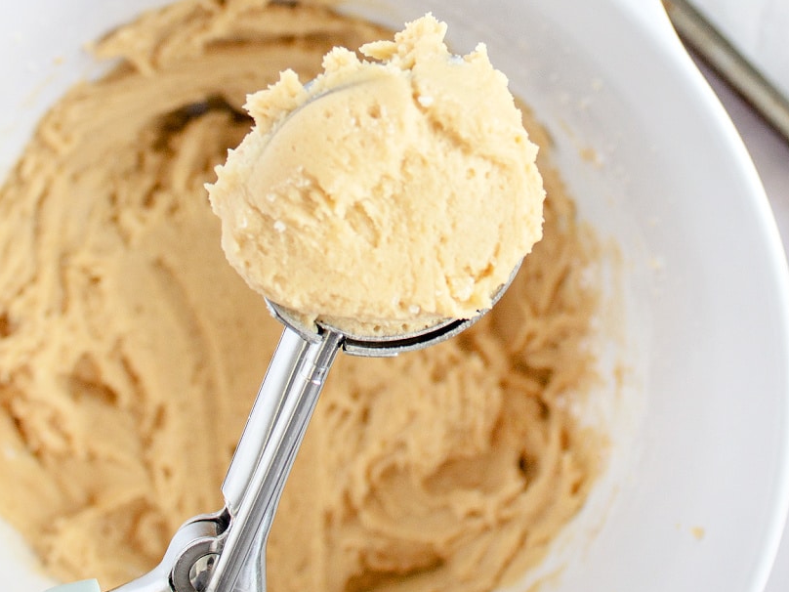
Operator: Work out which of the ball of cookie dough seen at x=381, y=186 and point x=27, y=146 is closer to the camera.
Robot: The ball of cookie dough seen at x=381, y=186, I think.
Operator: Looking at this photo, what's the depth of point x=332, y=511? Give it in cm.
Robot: Roughly 30.6cm.
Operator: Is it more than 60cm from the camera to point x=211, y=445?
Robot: No
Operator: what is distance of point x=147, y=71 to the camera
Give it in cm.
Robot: It's roughly 29.3cm from the lens.
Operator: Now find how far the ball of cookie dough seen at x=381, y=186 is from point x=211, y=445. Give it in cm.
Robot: Around 10.2cm, point to point.
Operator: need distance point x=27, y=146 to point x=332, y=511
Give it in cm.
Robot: That's roughly 10.0cm.
